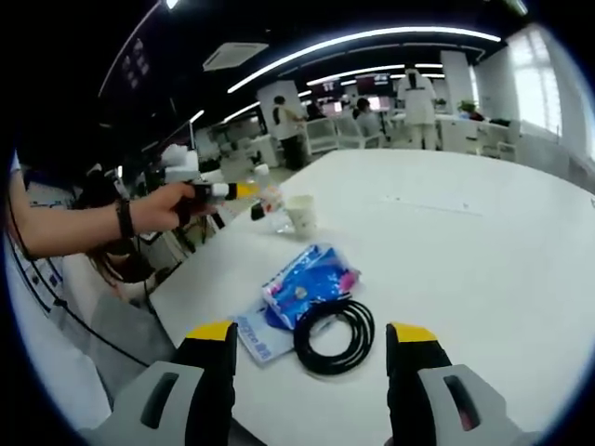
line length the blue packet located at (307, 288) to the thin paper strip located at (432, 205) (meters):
0.4
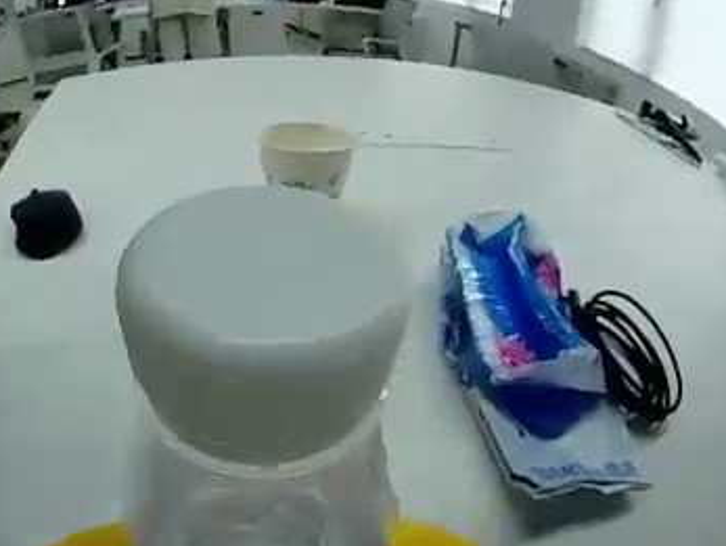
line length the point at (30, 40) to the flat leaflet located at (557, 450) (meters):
3.0
